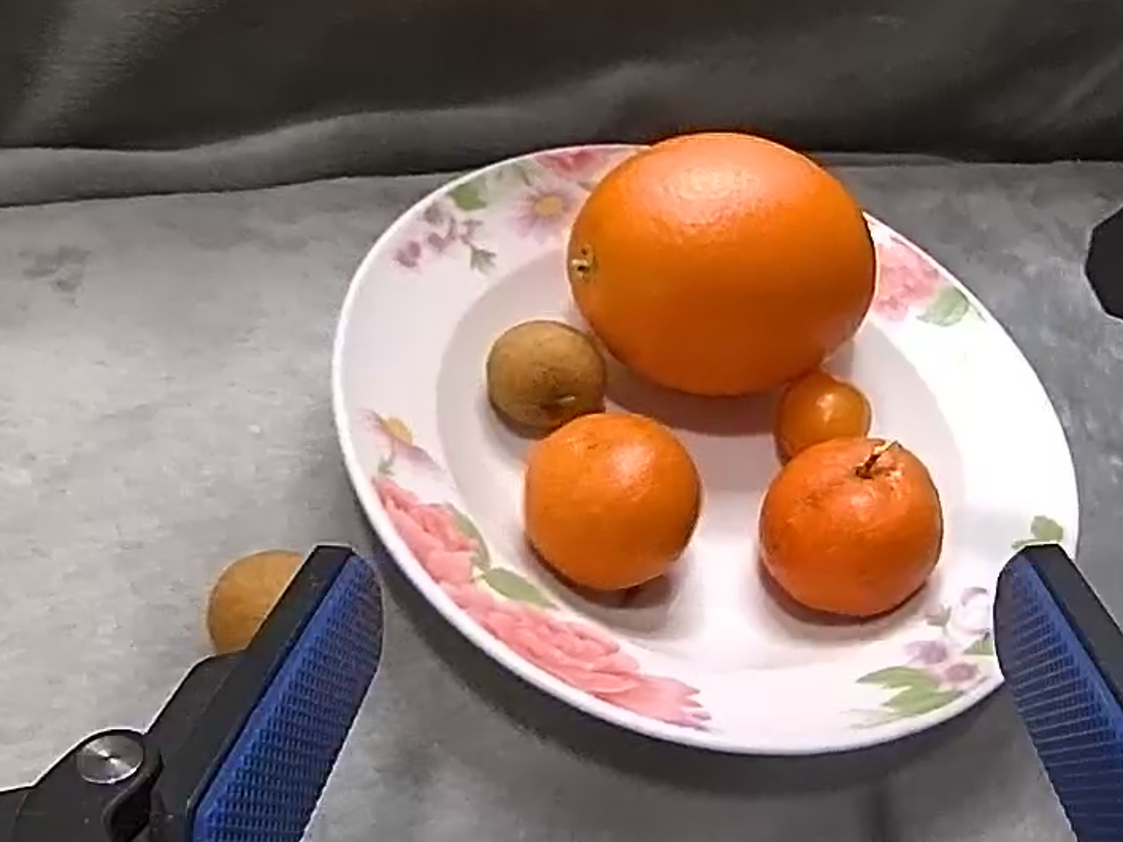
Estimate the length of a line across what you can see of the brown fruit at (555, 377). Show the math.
Actual span ≈ 2.8 cm
Edges: (486, 377), (605, 377)
Apparent span = 605 - 486 = 119 px
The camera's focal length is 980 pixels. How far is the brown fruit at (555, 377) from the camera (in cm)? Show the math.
Depth = focal length · actual span / apparent span = 980 · 2.8 / 119 = 23.1 cm
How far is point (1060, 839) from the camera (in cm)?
18.2
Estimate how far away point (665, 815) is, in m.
0.172
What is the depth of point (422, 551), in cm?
17.0
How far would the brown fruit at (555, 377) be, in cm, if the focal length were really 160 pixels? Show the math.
Depth = focal length · actual span / apparent span = 160 · 2.8 / 119 = 3.8 cm
